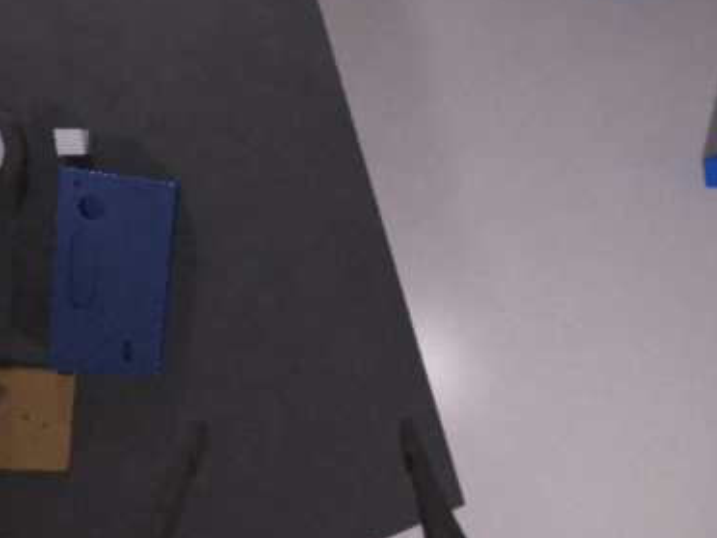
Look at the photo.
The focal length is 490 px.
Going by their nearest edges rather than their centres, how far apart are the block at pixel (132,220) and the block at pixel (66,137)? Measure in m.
0.01 metres

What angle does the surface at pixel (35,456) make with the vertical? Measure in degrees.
90 degrees

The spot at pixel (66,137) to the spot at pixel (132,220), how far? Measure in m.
0.10 metres

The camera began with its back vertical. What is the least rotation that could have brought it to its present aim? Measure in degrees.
72 degrees

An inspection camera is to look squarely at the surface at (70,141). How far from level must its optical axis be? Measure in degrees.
89 degrees

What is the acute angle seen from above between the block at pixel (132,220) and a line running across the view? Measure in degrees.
80 degrees

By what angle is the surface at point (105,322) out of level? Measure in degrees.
0 degrees

